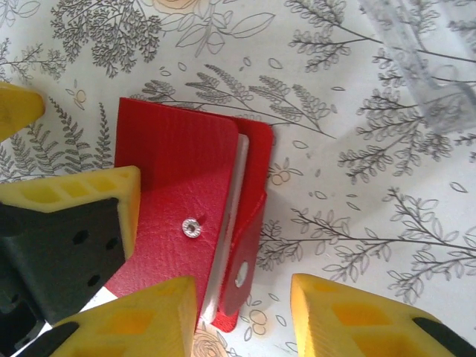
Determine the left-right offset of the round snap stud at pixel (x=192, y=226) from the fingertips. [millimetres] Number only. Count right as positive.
-24
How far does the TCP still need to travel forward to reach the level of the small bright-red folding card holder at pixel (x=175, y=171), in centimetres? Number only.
6
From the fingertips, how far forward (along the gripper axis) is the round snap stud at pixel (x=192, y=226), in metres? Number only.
0.05
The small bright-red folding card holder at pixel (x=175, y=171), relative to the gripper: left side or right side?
left
